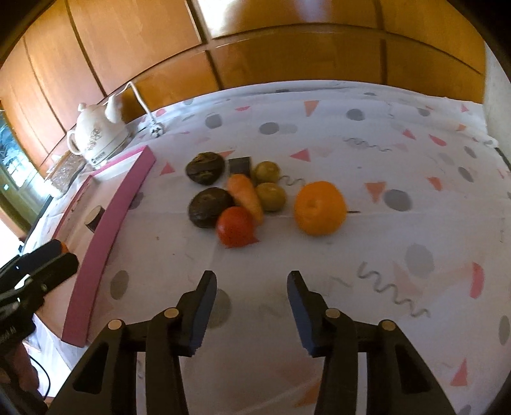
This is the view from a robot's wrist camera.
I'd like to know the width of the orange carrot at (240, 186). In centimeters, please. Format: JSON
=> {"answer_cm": 1.6}
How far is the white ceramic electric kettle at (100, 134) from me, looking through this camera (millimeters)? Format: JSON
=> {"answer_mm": 343}
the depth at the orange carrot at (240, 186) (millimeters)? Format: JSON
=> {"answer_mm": 162}
